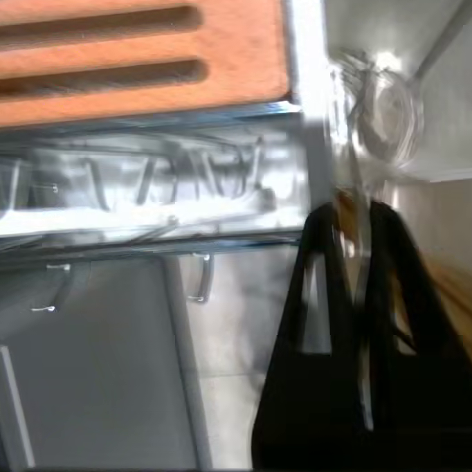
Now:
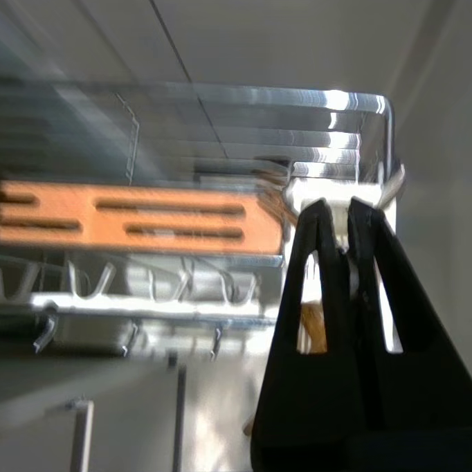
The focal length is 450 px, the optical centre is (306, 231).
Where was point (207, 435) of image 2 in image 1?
[206, 307]
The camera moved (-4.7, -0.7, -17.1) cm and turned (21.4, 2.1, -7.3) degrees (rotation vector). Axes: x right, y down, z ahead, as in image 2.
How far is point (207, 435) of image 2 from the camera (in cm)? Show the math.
Same point in image 1: (206, 307)
Lens distortion: small
Without the rotation = (206, 307) rotated by (-21.4, -2.1, 7.3) degrees = (150, 485)
Shift in x = 150 − 207 = -57 px
Pixels from centre = 150 − 306 = -156 px
Depth = (focal length × move right − pixels from centre × move ahead) / shift = (450 × (-4.7) − (-156) × (-17.1)) / (-57) = (-2115 − 2667.6) / (-57) = -4782.6 / (-57) = 83.9 cm
